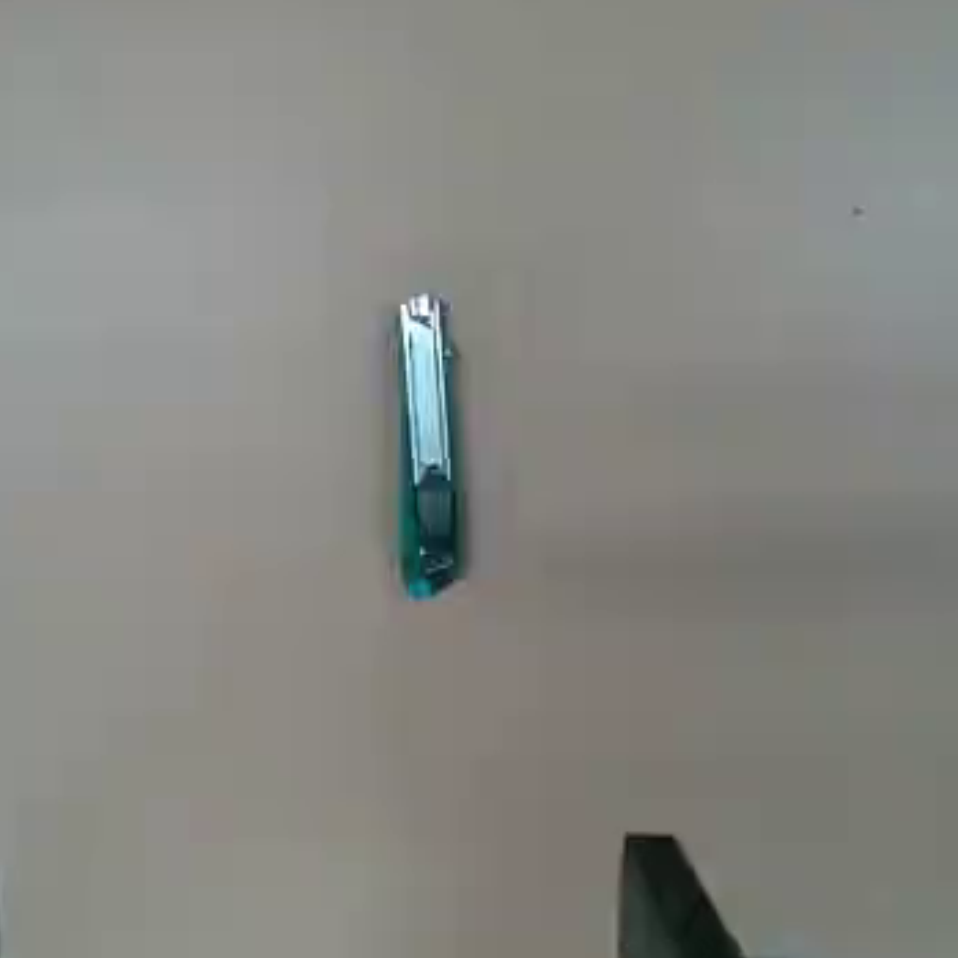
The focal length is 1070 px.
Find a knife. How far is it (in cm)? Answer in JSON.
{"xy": [424, 440], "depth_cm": 60.5}
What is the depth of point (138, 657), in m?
0.645
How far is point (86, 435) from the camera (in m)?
0.624
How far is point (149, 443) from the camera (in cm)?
62.3
